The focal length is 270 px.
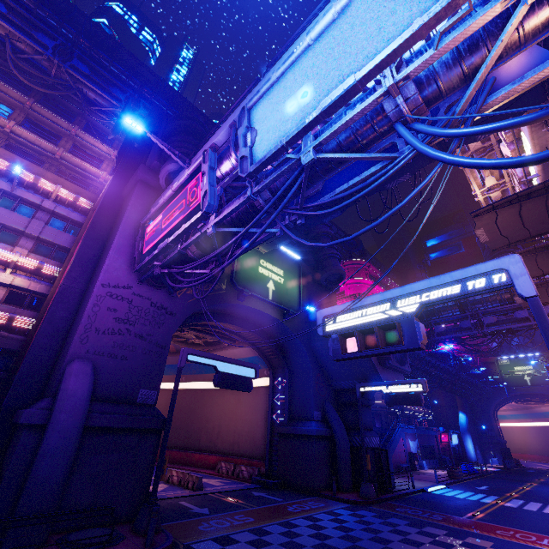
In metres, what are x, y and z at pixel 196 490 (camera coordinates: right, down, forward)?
(-5.28, 14.66, 18.66)

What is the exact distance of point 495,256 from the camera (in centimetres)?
5891

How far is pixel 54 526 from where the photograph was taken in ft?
33.7

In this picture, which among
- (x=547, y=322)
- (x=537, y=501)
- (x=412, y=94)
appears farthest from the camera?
(x=537, y=501)

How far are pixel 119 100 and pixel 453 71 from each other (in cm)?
4390

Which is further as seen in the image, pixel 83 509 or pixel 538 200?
pixel 538 200

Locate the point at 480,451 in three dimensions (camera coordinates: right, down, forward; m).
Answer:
(38.78, 33.29, 51.59)

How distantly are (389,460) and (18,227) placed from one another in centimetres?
3684

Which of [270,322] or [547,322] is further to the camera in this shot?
[270,322]

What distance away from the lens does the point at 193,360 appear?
1445 centimetres

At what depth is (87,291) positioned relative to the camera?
15445 millimetres

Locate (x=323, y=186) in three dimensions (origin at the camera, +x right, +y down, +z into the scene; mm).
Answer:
(1984, -3536, 11039)

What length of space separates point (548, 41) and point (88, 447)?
23.1m

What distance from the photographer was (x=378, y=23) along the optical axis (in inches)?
243

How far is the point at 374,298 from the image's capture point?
7805 mm

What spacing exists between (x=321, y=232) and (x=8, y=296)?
28.2 m

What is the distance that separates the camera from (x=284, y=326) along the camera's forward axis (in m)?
23.7

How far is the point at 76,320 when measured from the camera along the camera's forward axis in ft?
47.0

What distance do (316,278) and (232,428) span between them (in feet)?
58.9

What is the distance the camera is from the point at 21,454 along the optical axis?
10.3 m

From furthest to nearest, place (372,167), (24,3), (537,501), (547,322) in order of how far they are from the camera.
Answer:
1. (24,3)
2. (537,501)
3. (372,167)
4. (547,322)

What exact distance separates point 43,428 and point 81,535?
4096mm

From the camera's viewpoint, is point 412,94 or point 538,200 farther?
point 538,200
